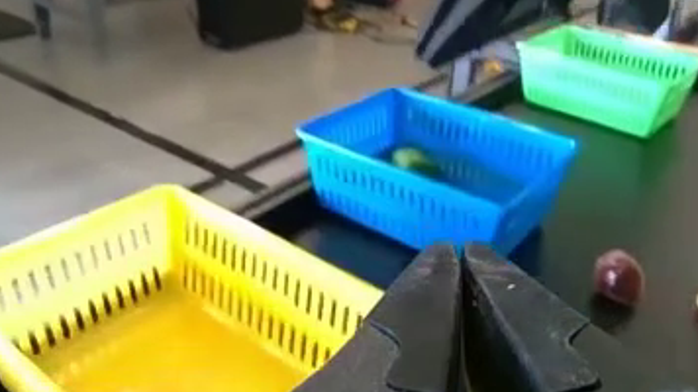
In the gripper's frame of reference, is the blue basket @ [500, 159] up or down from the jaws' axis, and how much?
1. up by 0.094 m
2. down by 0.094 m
2

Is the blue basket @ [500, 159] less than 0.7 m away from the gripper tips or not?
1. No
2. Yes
2

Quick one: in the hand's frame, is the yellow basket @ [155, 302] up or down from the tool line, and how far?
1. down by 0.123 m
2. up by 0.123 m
1

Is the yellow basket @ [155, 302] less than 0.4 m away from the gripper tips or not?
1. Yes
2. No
1

